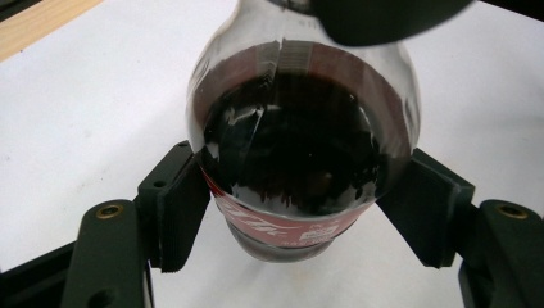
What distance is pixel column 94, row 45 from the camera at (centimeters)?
It's roughly 29.2 cm from the lens.
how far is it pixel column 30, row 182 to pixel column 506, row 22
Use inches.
About 20.5 in, straight-line.
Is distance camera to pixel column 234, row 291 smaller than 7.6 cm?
no
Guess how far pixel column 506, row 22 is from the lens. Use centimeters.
Roughly 33.3 cm from the viewpoint.
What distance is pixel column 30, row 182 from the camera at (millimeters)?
It's 218 mm away.
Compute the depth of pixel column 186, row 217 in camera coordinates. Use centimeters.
That's 8.4 cm.
